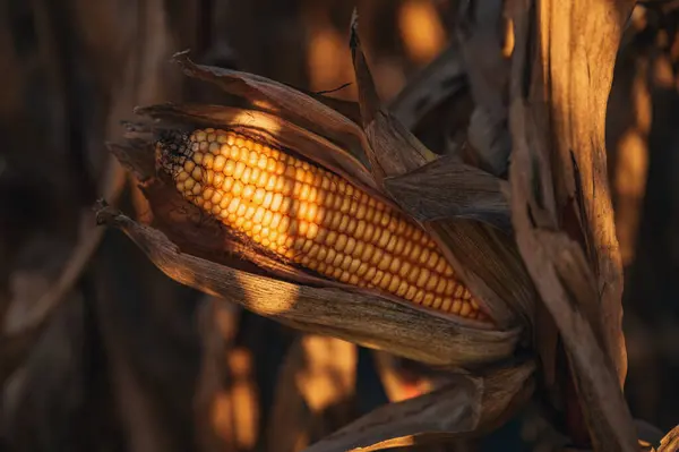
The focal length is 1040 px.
Depth-wise, how much farther is the spot at pixel 225,332 than the spot at pixel 277,93?
The distance from the camera to the spot at pixel 225,332 minus the distance to the spot at pixel 277,93 comes out to 5.9 in.
camera to the corn cob seen at 314,219 distance pls
The camera sees the corn cob seen at 314,219 at a depth of 18.6 in.
how far away is the spot at pixel 155,32 from the camera in this shot
Along the camera's viewing axis, the spot at pixel 155,32 is 23.8 in out.
Give the depth of the spot at pixel 349,121 relative to the camera.
The spot at pixel 349,121 sits 18.8 in from the camera.
Quick check: how far is the spot at pixel 349,121 from the corn cob seen at 314,219?
Measured in 3D, the distance from the spot at pixel 349,121 to the corn cob seen at 314,219 is 1.9 in.
